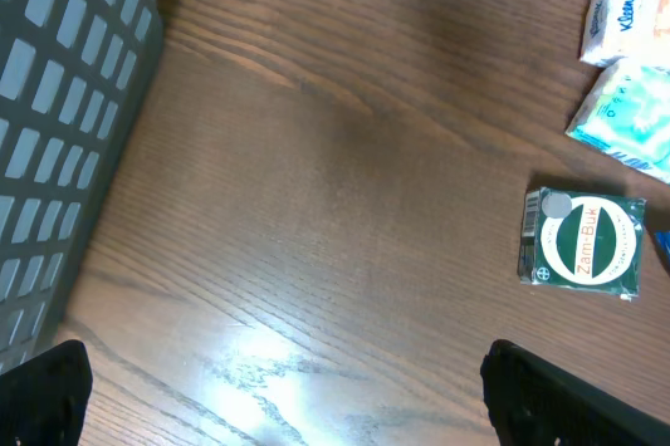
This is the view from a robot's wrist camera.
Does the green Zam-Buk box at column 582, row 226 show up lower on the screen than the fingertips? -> No.
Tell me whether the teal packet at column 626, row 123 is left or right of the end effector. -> That's right.
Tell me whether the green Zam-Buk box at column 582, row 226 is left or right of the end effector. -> That's right.
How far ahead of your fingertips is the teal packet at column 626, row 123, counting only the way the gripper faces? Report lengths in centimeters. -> About 18.3 centimeters, forward only.
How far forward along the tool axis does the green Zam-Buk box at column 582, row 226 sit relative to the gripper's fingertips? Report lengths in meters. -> 0.158 meters ahead.
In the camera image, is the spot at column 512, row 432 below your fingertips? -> Yes.
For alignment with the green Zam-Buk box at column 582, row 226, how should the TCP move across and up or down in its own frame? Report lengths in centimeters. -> Move 19.1 centimeters right and 4.4 centimeters down.
